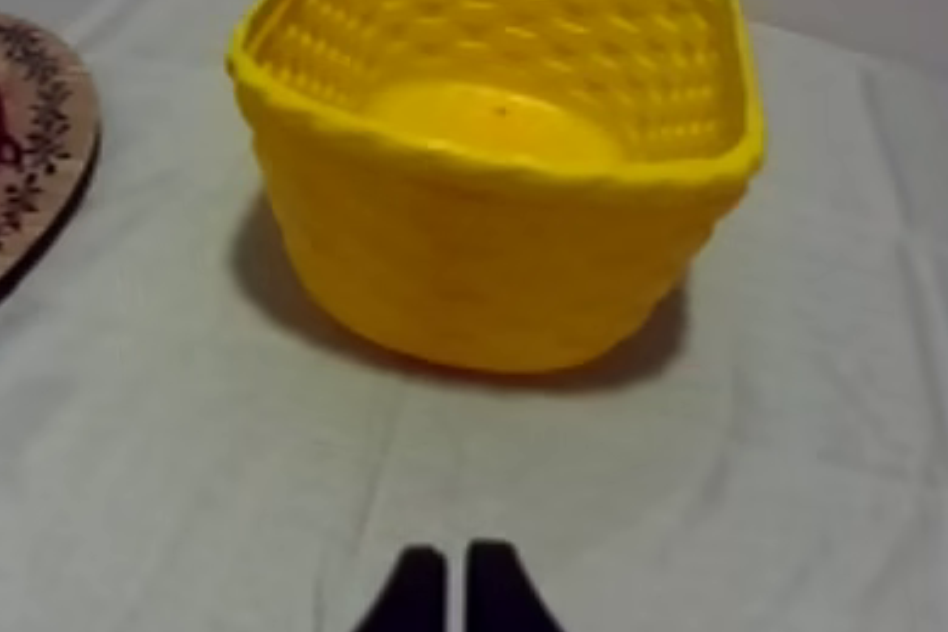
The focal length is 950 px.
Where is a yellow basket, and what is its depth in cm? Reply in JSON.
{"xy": [492, 71], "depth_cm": 46.3}
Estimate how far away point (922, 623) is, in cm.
30.0
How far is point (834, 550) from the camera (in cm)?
31.8
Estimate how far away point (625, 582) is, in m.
0.297
